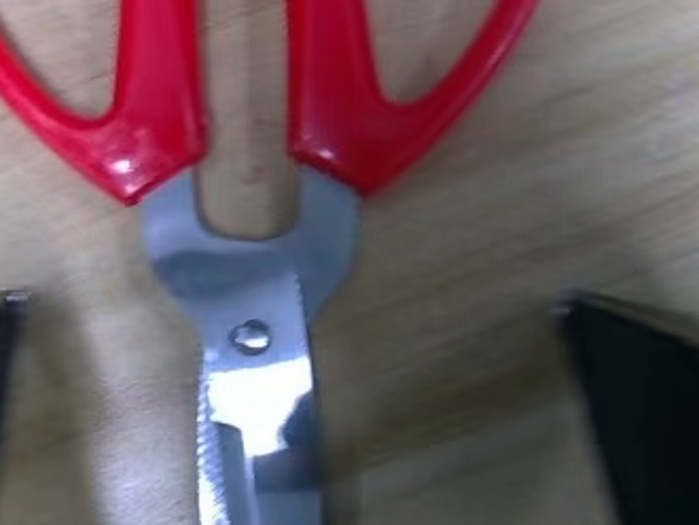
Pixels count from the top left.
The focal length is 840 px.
**Measure how far the red-handled scissors at (x=168, y=64) and pixel (x=270, y=248) are from each other. Round it.**
Approximately 3 centimetres.

**How far does the camera sit from pixel (x=238, y=208)? Round it.**
11 centimetres.

**What depth would a depth sensor at the camera report for the red-handled scissors at (x=168, y=64)? Round it.**
The depth is 11 centimetres.

**Need depth of pixel (x=134, y=498) from the camera. Round it.**
Somewhere near 10 centimetres.

**the depth at pixel (x=106, y=60)? Round it.**
That's 11 centimetres.

**Has pixel (x=270, y=248) got more than 20 centimetres of space between it and the camera? Return a boolean.**
False

**If you measured straight from pixel (x=238, y=208) to pixel (x=111, y=415) with a ruler, what would you get? Round it.**
About 3 centimetres, straight-line.

**Need depth of pixel (x=581, y=227) from the camera. Round it.**
The camera is 11 centimetres from pixel (x=581, y=227).

